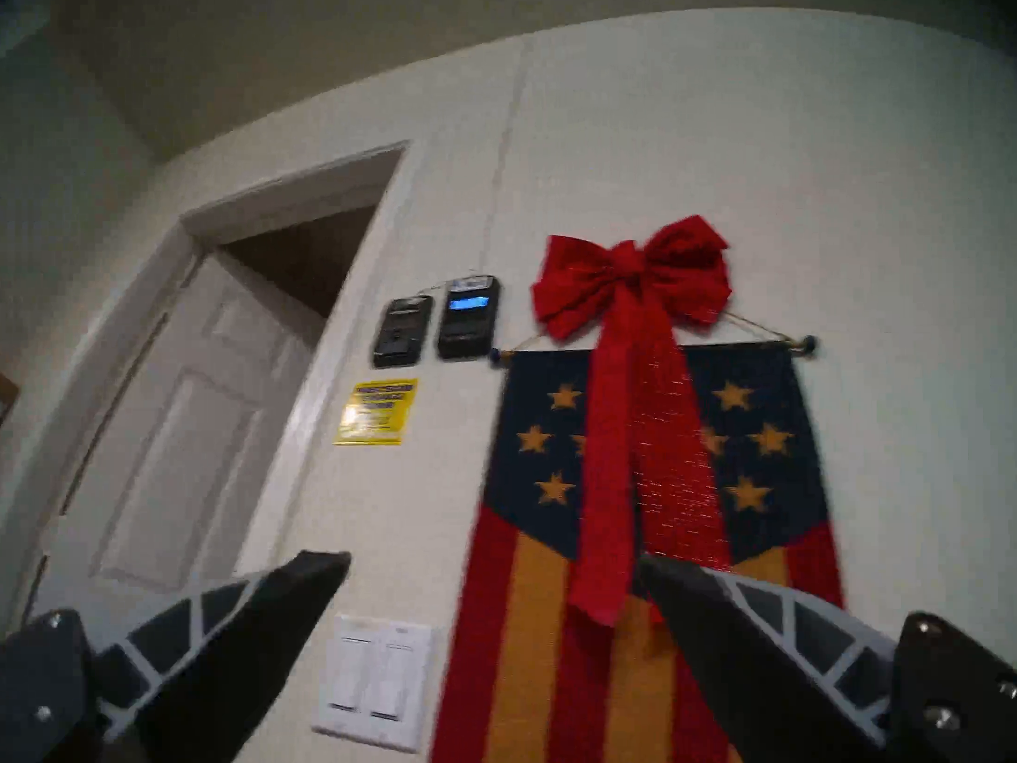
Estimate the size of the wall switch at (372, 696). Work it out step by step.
True size ≈ 11.2 cm
Edge pixels: (364, 741), (386, 621)
Apparent size = √((386 − 364)² + (741 − 621)²) = 122 px
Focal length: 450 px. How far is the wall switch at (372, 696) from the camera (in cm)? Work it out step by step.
Distance from the camera = focal length × true size ÷ apparent size = 450 × 11.2 ÷ 122 = 41.3 cm
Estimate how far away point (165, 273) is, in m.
1.188
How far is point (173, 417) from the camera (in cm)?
112.6
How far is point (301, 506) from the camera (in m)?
0.549
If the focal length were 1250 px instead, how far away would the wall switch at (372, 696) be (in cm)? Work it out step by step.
Distance from the camera = focal length × true size ÷ apparent size = 1250 × 11.2 ÷ 122 = 114.8 cm
